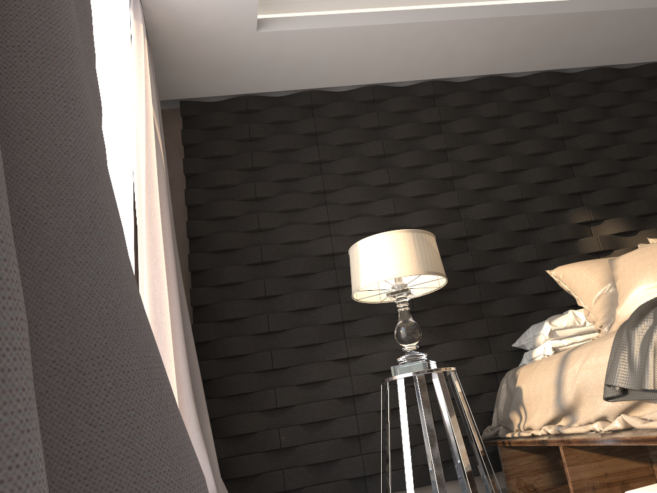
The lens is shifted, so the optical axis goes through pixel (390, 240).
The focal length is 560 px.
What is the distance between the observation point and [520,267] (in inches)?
131

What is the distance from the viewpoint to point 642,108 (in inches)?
149

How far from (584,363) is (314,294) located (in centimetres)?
158

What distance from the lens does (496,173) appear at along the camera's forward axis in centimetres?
352

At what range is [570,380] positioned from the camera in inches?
83.2

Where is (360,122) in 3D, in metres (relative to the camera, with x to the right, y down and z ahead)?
(-0.19, -0.74, 3.56)

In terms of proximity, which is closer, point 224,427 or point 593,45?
point 224,427

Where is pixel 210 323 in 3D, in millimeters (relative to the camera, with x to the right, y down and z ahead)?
(-966, 445, 3032)

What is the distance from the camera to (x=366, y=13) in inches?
124

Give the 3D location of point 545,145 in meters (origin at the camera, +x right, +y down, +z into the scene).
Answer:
(1.00, -0.61, 3.62)

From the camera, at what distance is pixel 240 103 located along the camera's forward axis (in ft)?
11.5

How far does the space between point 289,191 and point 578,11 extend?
2.00 metres

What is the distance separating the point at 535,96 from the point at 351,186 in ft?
4.58

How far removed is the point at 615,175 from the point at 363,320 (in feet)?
6.18

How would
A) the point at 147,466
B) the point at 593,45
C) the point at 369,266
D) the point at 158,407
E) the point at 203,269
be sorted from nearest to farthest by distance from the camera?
the point at 147,466 < the point at 158,407 < the point at 369,266 < the point at 203,269 < the point at 593,45

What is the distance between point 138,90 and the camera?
2.41 meters

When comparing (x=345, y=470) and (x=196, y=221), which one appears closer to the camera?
(x=345, y=470)

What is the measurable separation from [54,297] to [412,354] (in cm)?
225

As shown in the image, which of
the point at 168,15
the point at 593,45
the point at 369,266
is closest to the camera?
the point at 369,266

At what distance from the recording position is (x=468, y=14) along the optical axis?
3215mm

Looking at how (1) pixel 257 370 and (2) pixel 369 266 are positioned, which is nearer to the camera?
(2) pixel 369 266

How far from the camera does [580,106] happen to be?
150 inches

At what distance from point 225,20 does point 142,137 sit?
0.91m
